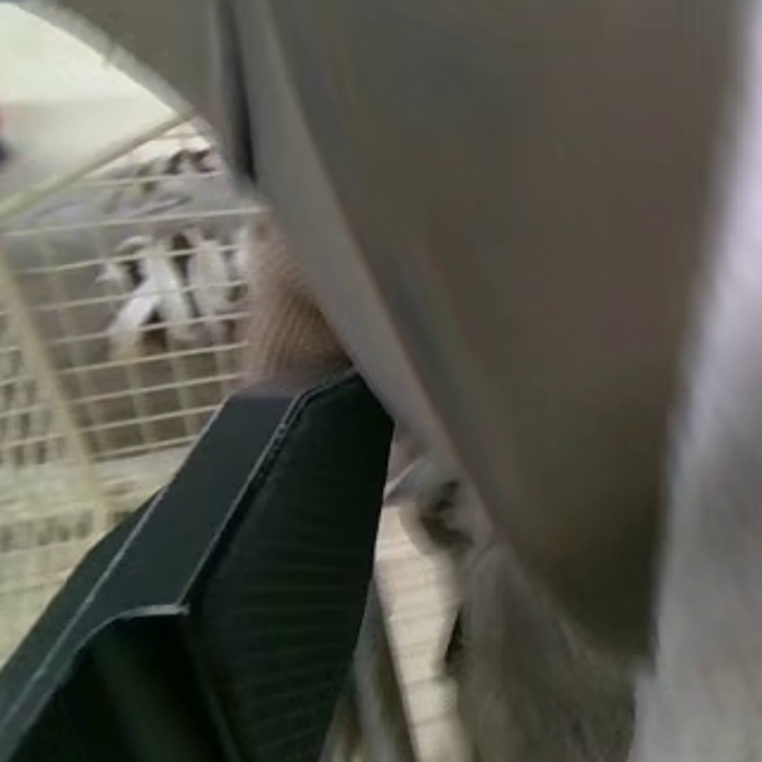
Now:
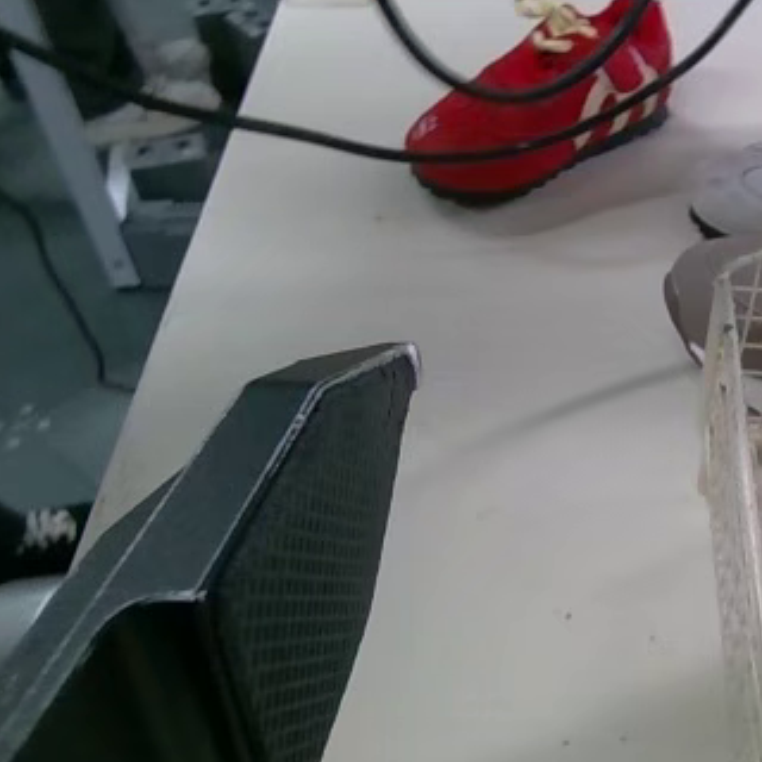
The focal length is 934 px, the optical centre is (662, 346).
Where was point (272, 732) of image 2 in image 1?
on the gripper
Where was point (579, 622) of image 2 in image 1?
out of view
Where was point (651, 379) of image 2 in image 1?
out of view
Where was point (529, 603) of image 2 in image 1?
out of view
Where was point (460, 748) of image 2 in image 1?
out of view
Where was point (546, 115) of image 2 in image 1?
out of view
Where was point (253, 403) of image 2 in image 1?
on the gripper
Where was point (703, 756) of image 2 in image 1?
out of view
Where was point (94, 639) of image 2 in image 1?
on the gripper
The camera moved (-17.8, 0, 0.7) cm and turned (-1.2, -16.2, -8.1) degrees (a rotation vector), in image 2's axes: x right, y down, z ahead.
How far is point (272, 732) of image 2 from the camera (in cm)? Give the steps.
In image 1: it moves with the camera, so can't triangulate
Depth ≈ 6.6 cm
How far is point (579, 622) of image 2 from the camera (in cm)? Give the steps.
In image 1: out of view, so can't triangulate
Depth ≈ 28.8 cm
